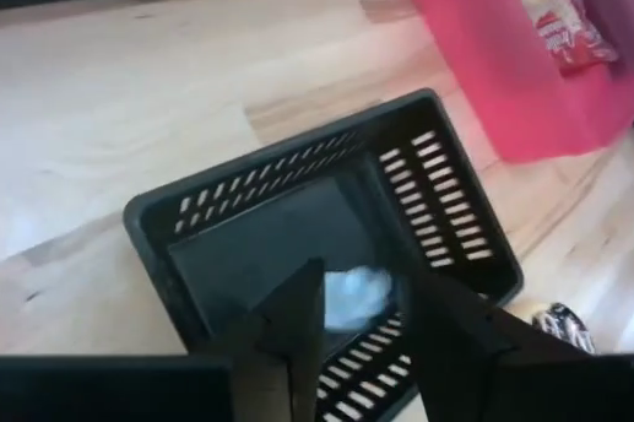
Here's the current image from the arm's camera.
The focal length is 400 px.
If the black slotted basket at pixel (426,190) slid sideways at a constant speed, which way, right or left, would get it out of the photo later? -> left
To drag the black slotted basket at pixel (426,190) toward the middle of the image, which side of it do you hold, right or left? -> left
